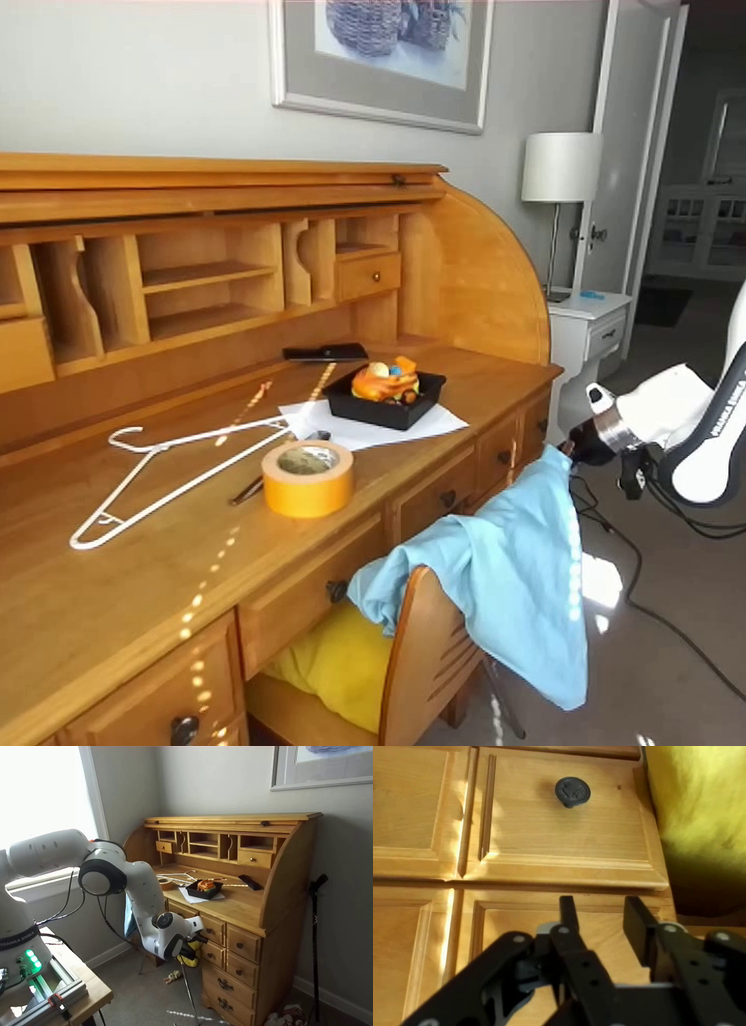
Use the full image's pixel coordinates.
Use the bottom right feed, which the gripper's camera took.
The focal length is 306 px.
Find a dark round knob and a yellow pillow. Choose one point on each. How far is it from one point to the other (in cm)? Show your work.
Dark round knob: pixel (572, 789), depth ≈ 26.1 cm
Yellow pillow: pixel (732, 821), depth ≈ 26.3 cm
Difference across the image ≈ 14.0 cm
Depth difference = 26.3 − 26.1 = 0.2 cm
Straight-line distance = √(difference across the image² + depth difference²) = √(14.0² + 0.2²) = 14.0 cm
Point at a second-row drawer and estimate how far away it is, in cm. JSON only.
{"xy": [565, 833], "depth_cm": 26.5}
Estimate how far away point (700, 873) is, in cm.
35.5
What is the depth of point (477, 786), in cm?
27.7
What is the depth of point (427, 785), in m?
0.268
